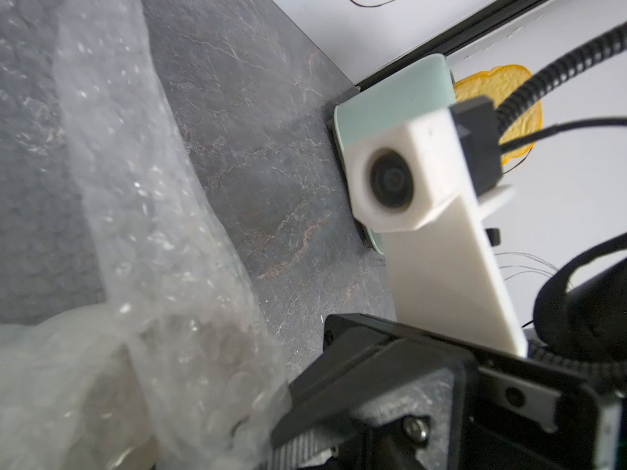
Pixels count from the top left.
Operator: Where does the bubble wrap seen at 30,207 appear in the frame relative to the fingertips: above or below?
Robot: Above
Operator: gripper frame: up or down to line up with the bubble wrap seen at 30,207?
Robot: Up
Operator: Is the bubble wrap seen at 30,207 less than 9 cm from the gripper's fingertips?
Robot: No
